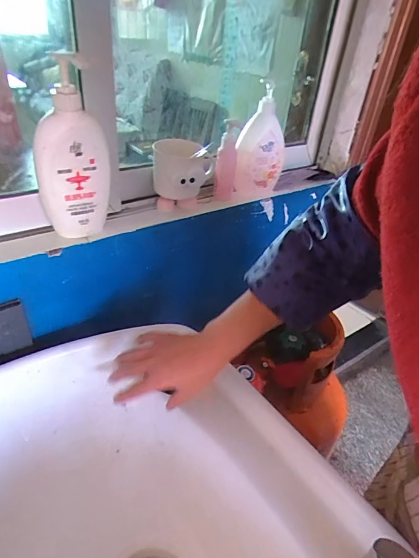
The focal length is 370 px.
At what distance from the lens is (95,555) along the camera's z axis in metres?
0.520

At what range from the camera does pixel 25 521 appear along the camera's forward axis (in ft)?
1.683

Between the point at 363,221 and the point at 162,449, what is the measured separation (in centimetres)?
46.7

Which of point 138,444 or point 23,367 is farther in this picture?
point 138,444

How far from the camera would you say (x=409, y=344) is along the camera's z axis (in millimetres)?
217

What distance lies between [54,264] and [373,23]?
2.478ft

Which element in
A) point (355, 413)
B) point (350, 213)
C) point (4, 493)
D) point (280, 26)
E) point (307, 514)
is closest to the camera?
point (350, 213)

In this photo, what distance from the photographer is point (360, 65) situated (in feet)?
2.561

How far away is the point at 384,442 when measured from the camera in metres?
1.301

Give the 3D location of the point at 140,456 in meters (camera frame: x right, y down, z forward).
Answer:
(-0.110, 0.281, 0.591)

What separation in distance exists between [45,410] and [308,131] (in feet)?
2.637

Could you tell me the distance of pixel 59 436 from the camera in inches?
22.38

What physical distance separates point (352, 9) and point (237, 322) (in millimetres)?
743

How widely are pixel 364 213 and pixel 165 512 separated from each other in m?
0.509

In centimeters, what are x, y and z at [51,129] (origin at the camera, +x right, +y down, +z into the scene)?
(-20.0, -19.0, 47.2)

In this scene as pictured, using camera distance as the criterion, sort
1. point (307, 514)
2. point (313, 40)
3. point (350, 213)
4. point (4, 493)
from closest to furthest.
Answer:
point (350, 213) → point (307, 514) → point (4, 493) → point (313, 40)

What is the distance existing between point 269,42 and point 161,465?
2416mm

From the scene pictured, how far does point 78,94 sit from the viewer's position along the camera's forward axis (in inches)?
19.36

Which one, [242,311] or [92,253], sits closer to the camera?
[242,311]

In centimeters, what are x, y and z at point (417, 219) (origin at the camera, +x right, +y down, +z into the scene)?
(11.4, -3.3, 20.4)

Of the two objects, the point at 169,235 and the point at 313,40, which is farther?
the point at 313,40

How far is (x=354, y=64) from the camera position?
0.791 m

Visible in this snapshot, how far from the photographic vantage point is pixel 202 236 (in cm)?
70.6
